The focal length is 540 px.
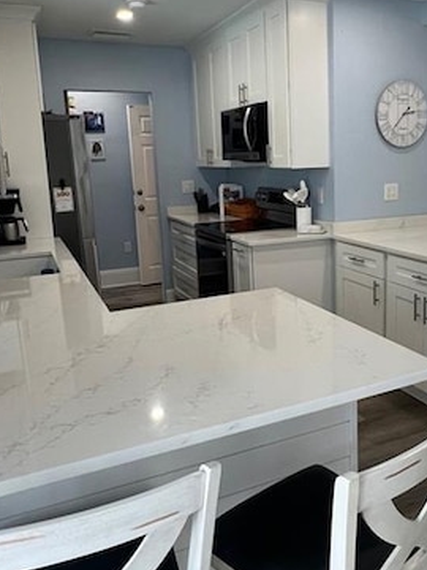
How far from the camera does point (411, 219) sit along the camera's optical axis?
3932 mm

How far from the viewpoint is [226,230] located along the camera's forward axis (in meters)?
4.34

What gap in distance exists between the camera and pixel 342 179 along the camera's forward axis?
3.71 metres

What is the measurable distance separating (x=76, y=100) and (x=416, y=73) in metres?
3.71

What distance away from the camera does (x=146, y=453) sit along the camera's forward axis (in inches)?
44.3

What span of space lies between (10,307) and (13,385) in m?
0.92

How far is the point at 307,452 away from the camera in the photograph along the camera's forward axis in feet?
5.37

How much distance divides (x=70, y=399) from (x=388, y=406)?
7.65 ft

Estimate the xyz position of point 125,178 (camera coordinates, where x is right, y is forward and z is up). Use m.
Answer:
(-0.93, 6.27, 1.22)

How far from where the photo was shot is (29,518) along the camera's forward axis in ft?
4.66

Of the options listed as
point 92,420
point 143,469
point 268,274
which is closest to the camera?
point 92,420

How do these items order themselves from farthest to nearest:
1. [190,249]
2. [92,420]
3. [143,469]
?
[190,249], [143,469], [92,420]

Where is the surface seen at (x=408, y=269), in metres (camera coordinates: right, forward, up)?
(1.17, 3.07, 0.09)

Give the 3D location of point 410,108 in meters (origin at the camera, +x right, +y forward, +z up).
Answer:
(1.46, 3.76, 1.30)

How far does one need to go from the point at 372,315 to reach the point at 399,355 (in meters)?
2.10

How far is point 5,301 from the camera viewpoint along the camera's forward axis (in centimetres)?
246

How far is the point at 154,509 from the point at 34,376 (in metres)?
0.74

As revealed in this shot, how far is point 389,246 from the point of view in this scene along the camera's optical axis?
10.5 ft

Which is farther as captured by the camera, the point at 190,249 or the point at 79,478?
the point at 190,249

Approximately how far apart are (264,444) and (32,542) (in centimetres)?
86

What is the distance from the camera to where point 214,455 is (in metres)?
1.55
